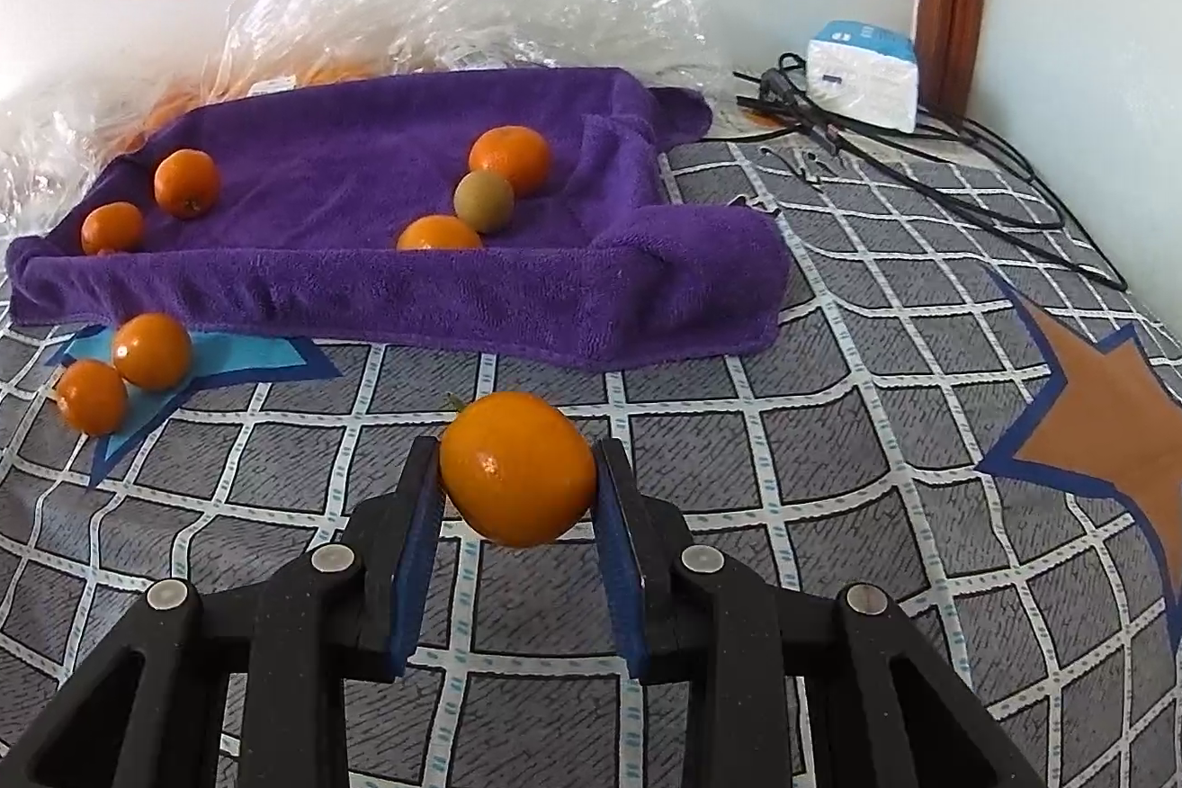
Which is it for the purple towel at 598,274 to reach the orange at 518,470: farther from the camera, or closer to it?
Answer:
Closer.
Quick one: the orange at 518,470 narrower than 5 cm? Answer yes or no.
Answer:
Yes.
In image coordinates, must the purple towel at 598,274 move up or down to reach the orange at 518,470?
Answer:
Down.
